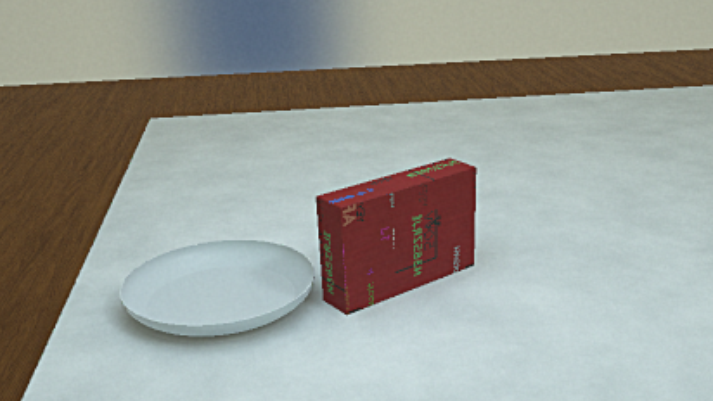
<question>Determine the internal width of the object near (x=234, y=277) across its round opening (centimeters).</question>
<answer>15.5 cm</answer>
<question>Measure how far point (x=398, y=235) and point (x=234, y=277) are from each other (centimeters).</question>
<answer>15.8 cm</answer>
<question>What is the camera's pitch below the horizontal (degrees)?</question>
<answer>21°</answer>
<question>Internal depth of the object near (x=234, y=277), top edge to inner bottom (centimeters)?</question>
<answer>1.9 cm</answer>
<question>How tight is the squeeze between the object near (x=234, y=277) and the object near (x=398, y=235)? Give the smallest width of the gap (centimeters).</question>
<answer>0.6 cm</answer>
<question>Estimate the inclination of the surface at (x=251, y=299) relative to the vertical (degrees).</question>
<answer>90°</answer>
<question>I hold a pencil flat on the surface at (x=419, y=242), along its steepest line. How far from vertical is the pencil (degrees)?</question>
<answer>0°</answer>
